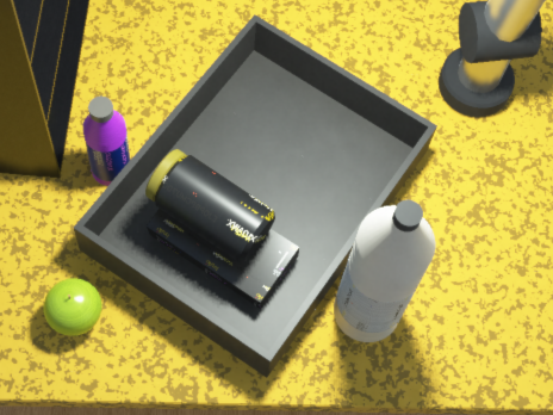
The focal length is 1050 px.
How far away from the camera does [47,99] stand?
51.96 inches

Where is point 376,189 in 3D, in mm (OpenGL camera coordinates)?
(137, 25, -1453)

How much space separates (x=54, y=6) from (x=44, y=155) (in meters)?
0.195

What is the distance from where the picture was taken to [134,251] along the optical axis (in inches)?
54.81

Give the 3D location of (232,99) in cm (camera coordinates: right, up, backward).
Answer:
(-6.2, 15.3, -149.7)

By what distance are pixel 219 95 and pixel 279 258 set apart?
0.280 meters

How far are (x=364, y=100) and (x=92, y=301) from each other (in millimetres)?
465

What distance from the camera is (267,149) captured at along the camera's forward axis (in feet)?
4.815

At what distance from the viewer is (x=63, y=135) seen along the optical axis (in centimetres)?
145.4

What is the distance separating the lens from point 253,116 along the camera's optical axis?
1488 millimetres

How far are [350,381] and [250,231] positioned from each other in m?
0.236

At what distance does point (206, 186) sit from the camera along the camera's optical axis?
4.254 feet

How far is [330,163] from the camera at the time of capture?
1465 millimetres

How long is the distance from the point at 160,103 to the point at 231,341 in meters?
0.382

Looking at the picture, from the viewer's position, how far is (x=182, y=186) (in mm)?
1295

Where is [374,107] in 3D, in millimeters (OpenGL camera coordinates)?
(136, 138, -1460)

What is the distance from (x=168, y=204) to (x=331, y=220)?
0.243m

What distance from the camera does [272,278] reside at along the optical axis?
1.344 metres
